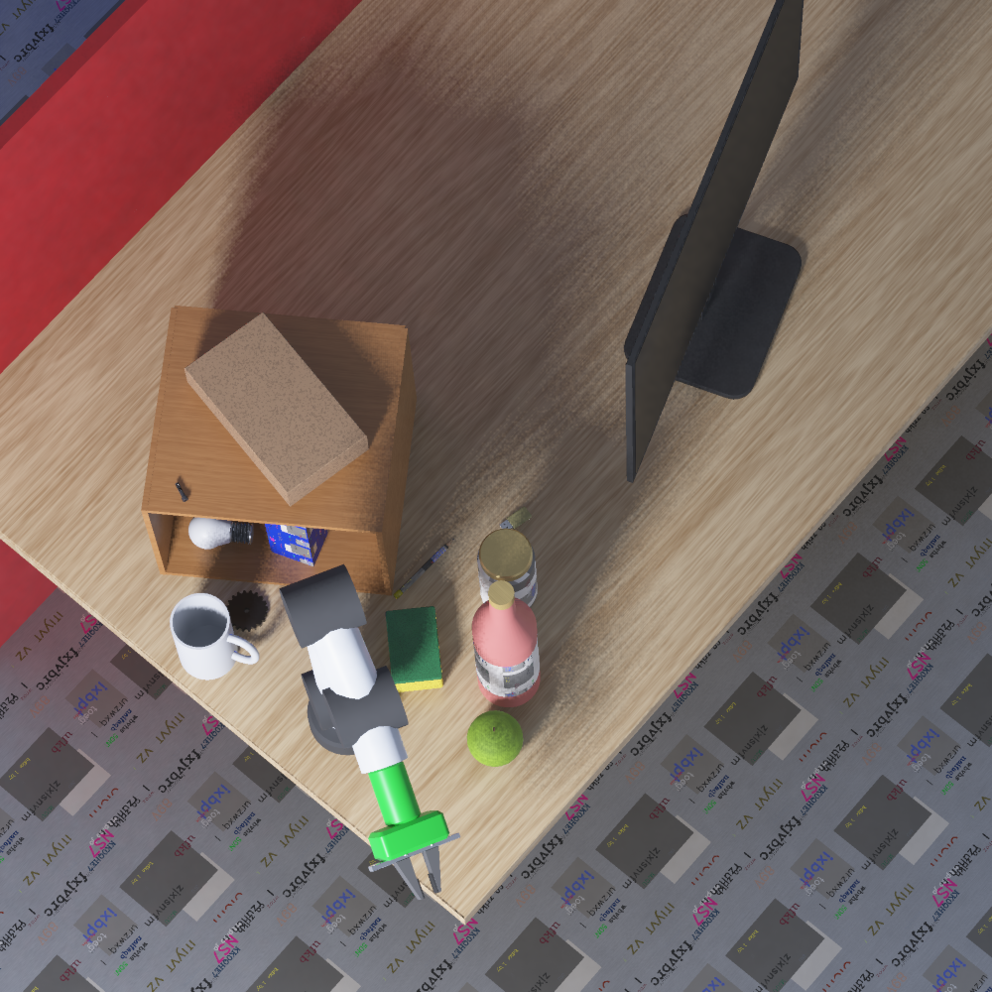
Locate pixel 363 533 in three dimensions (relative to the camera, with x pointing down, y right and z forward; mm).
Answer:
(46, -162, 5340)

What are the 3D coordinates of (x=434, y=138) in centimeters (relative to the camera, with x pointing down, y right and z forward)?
(-45.4, -7.9, 553.9)

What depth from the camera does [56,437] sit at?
5.407 meters

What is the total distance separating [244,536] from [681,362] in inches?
22.50

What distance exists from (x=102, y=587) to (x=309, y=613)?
0.510 m

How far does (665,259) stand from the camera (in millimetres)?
5457

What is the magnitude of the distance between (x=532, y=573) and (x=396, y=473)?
7.99 inches

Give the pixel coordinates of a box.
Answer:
(277, 409)

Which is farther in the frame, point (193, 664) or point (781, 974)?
point (781, 974)

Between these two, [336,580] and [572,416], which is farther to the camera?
[572,416]

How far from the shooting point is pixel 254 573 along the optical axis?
17.472 feet

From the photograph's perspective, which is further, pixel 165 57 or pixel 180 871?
pixel 180 871

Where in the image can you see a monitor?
(718, 259)

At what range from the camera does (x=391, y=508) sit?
520.6cm

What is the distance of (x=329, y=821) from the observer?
19.567 feet

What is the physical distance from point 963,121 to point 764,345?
0.404 m

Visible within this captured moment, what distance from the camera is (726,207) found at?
5220 mm

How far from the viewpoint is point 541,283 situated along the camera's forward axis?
17.919ft

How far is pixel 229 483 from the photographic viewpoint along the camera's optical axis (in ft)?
16.871
